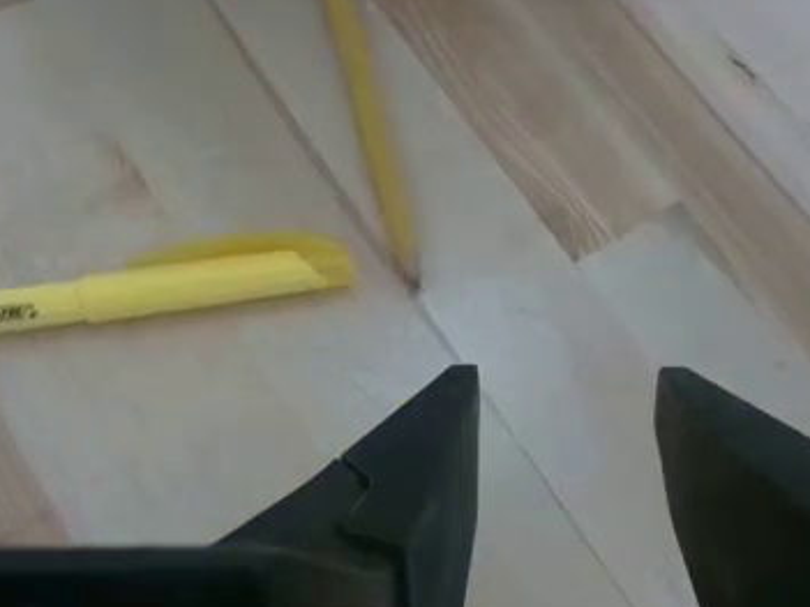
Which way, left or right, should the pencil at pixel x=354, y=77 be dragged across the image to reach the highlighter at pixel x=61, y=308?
Left.
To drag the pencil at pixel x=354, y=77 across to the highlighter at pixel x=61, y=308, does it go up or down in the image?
Down.
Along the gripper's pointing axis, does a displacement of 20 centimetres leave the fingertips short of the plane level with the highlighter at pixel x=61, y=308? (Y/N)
N.
